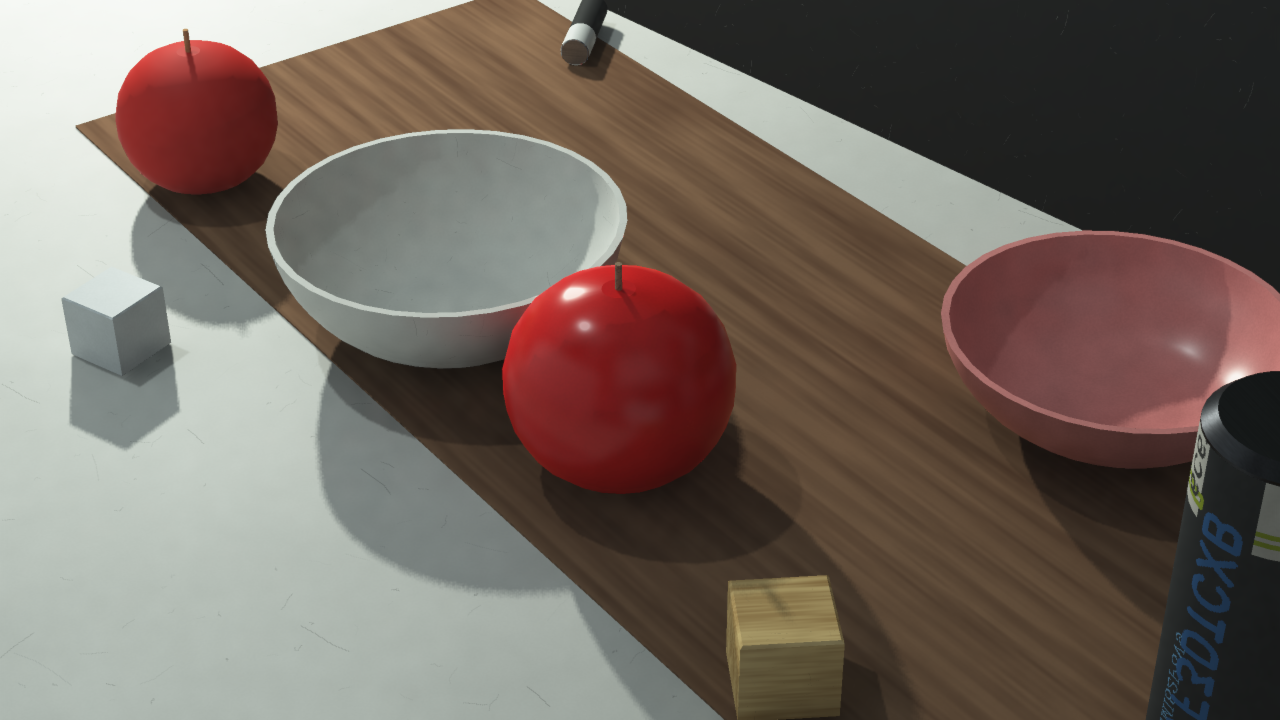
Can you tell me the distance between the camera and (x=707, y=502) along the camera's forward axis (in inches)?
30.79

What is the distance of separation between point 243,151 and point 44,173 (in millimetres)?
108

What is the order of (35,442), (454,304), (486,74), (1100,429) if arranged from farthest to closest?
1. (486,74)
2. (454,304)
3. (35,442)
4. (1100,429)

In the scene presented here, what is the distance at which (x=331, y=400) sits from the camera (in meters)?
0.835

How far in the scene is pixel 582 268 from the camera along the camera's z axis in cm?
87.6

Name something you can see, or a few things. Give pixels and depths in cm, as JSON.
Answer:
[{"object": "battery", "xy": [583, 31], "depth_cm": 106.0}]

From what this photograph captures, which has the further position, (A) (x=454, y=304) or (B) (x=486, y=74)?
(B) (x=486, y=74)

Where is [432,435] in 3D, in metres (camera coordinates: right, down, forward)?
(-0.078, 0.028, 0.815)

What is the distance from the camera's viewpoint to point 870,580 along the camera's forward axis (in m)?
0.747

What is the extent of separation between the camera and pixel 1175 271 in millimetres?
852

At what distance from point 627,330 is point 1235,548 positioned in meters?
0.229

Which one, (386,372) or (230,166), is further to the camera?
(230,166)

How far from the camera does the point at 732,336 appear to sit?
86.8 cm

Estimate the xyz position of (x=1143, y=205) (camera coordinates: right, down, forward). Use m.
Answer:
(0.314, -0.096, 1.352)

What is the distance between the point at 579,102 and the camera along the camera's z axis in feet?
3.377

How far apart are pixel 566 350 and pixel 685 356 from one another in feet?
0.134

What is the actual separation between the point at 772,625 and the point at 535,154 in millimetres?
290

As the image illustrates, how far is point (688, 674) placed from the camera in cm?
70.9
